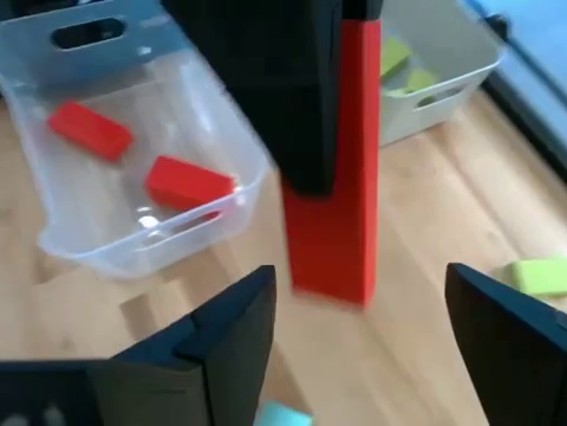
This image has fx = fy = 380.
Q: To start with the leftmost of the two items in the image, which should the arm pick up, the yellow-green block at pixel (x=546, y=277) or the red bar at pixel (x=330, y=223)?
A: the red bar
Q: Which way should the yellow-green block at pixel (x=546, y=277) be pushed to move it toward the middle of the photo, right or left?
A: left
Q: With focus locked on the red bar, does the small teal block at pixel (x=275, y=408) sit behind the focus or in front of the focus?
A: behind the focus
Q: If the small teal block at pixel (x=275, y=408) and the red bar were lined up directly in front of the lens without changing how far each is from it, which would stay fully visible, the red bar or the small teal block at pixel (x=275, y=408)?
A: the red bar
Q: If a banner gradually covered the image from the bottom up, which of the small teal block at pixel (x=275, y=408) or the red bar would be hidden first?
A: the small teal block
